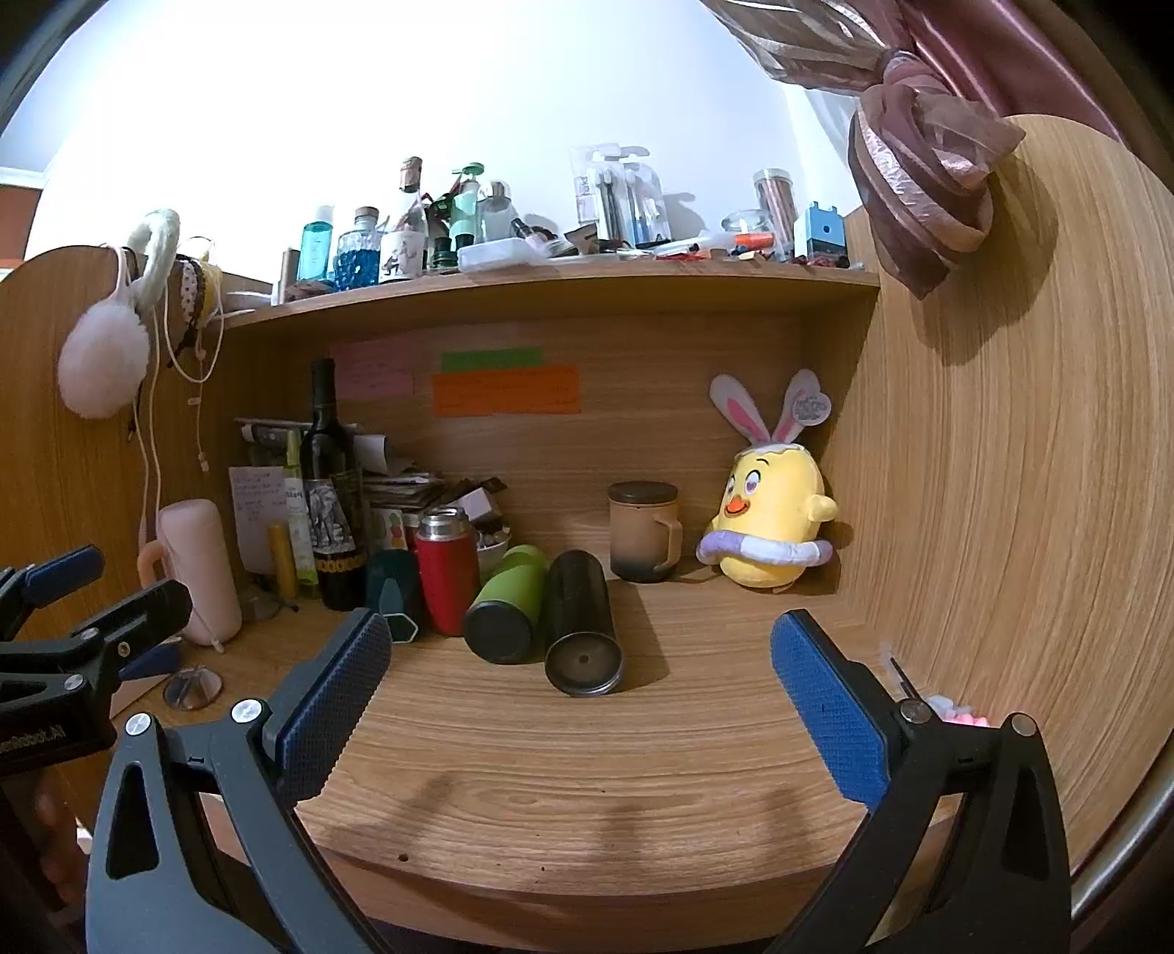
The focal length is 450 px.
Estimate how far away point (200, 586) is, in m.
0.338
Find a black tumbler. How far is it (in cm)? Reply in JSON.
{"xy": [580, 624], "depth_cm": 35.0}
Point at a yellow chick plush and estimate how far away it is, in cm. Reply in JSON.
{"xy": [771, 525], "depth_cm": 47.1}
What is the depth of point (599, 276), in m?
0.369
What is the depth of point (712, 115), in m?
0.513
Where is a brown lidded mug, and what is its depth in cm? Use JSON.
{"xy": [646, 529], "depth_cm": 54.2}
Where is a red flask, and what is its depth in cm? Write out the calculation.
Position in the image: (447, 577)
Edges: (420, 575), (479, 567)
Size in the image = √((479 − 420)² + (575 − 567)²) = 60 px
Physical size ≈ 6.0 cm
Depth = focal length × physical size / size in the image = 450 × 6.0 / 60 = 45.0 cm
